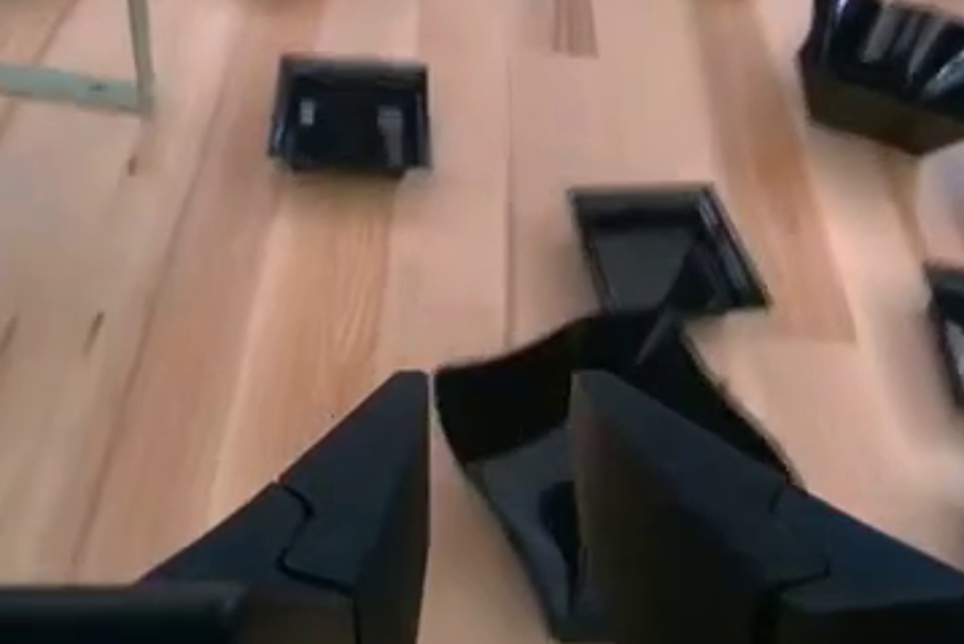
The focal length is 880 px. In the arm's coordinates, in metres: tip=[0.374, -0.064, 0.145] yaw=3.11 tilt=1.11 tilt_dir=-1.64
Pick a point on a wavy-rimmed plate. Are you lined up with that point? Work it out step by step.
Wavy-rimmed plate: at (512, 408)
Spot straight below the gripper: below the image
Offset right in the image: about 0.025 m
Offset up in the image: about 0.088 m
Image right, in the arm's axes = (cos(yaw), sin(yaw)) = (cos(3.11), sin(3.11)) = (-1.000, 0.032)
Image up, in the arm's axes = (-sin(yaw), cos(yaw)) = (-0.032, -1.000)
Move = offset right * image right + offset up * image up = 0.025 * (-1.000, 0.032) + 0.088 * (-0.032, -1.000) = (-0.028, -0.087) m
Target = tip + move = (0.374, -0.064) + (-0.028, -0.087) = (0.346, -0.151) m
Distance to move = sqrt((-0.028)^2 + (-0.087)^2) = 0.091 m
Lined up (within 0.02 m)? 0.091 >= 0.02, so no
